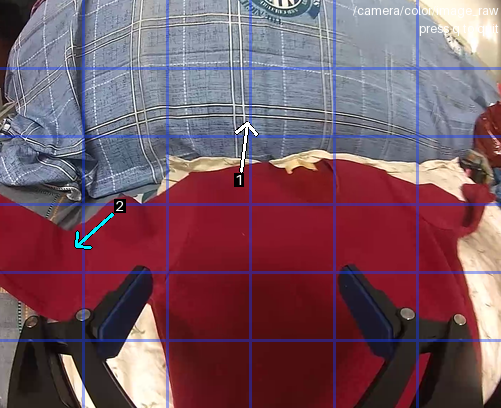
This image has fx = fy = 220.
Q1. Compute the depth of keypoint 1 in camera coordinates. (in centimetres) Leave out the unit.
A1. 31.2

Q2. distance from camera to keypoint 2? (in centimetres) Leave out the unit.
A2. 18.0

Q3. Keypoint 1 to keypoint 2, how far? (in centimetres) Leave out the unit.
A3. 28.0

